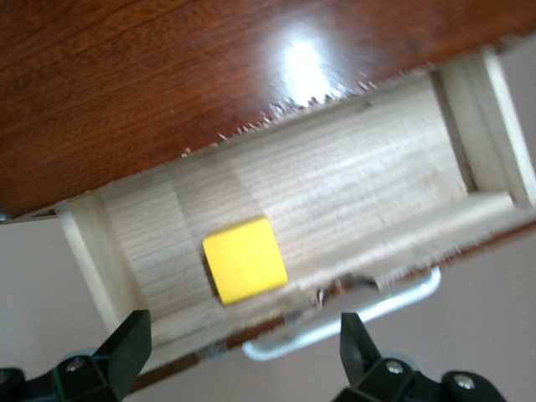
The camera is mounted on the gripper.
The white handle near (272, 347) remains still. In the picture, must the block near (243, 253) travel down or up to get to it? Answer in JSON. Answer: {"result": "down"}
Does the block near (243, 253) span more than 8 centimeters in width? Answer in JSON. Answer: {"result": false}
